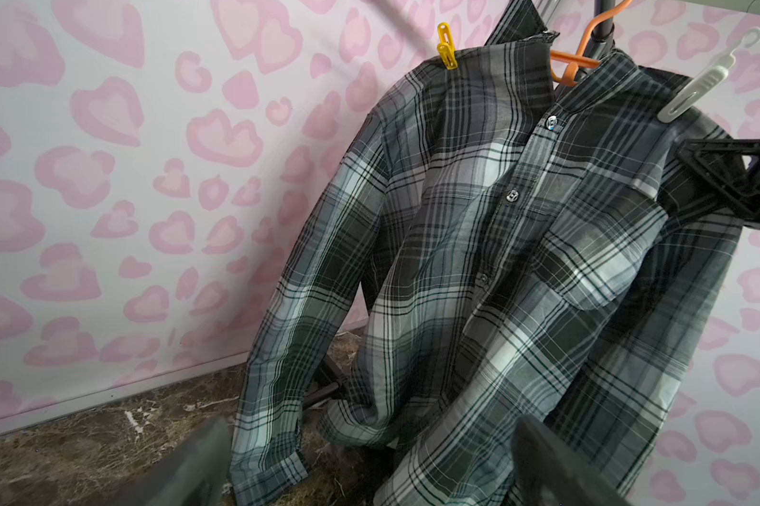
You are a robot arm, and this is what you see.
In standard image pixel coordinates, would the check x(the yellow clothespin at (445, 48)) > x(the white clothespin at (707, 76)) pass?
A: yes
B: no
B: no
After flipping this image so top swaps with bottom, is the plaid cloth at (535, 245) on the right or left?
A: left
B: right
B: right
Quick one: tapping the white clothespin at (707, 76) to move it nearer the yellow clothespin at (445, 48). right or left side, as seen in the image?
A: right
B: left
A: right
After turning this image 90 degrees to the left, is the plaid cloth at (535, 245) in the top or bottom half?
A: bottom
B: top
B: top
